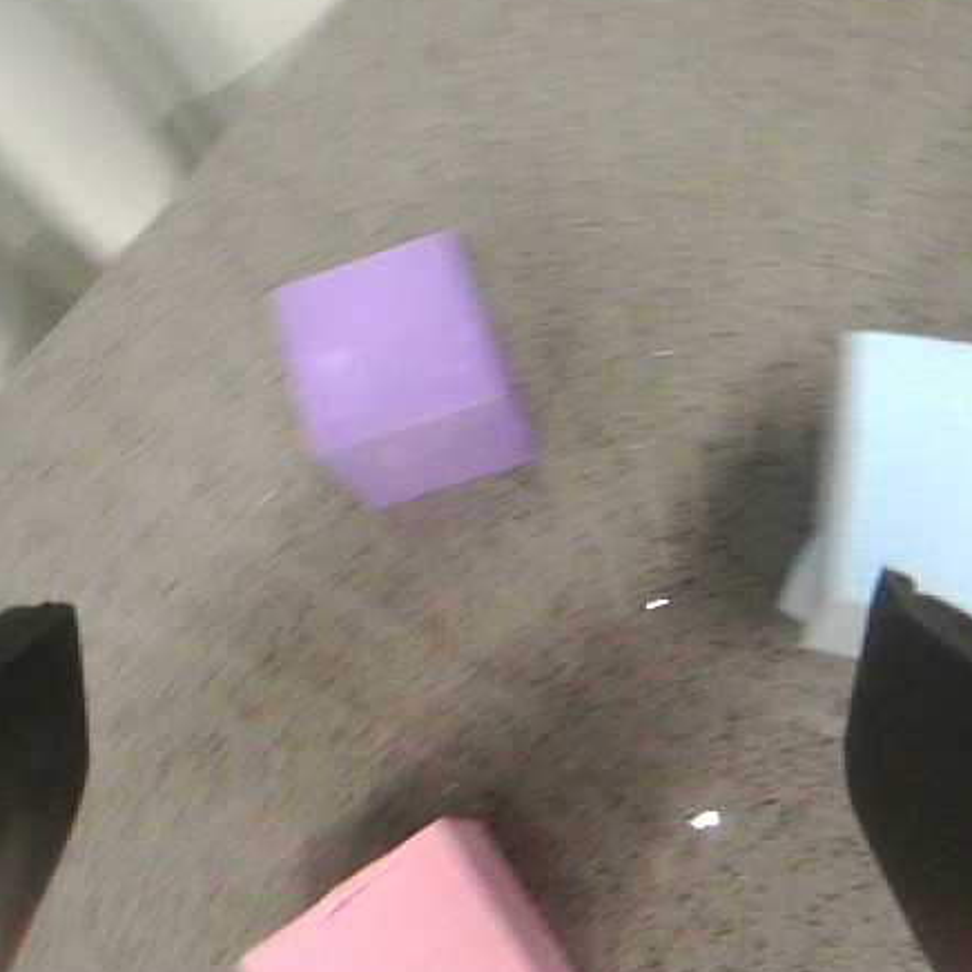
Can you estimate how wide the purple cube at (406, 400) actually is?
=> about 6.1 cm
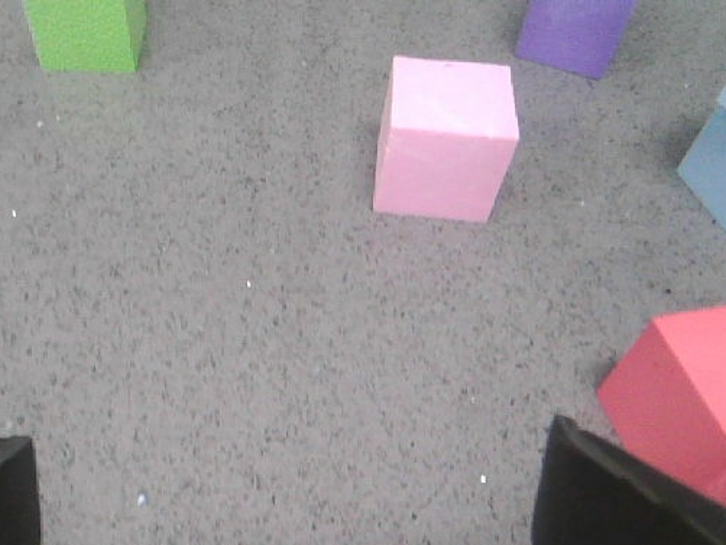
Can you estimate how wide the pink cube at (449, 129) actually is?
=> about 6.6 cm
